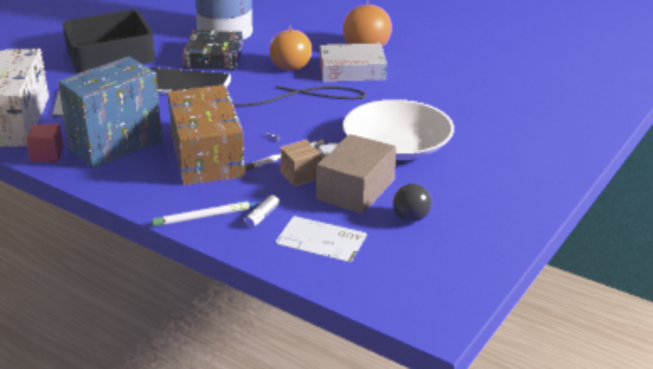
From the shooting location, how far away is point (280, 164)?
3.560 feet

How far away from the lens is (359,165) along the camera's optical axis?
101.7cm

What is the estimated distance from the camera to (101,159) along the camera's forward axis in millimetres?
1095

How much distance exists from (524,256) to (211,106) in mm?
406

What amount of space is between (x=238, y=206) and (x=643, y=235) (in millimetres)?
1192

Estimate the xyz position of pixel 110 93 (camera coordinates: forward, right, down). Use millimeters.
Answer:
(1063, -259, -110)

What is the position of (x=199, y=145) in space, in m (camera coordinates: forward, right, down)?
(1.041, -0.148, -0.045)

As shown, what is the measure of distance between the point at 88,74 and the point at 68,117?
0.058 metres

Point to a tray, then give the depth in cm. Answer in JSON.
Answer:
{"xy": [105, 32], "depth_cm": 140.5}

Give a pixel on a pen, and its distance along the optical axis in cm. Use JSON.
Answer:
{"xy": [202, 213], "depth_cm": 100.4}

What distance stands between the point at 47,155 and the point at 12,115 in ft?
0.239

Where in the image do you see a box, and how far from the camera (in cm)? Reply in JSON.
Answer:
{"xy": [7, 98], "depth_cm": 109.8}

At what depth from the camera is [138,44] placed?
1.323 metres

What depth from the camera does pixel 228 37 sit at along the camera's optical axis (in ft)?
4.457

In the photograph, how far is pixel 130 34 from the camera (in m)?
1.424

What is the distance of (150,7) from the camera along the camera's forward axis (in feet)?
5.018

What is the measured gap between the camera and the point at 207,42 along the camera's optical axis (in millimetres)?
1343
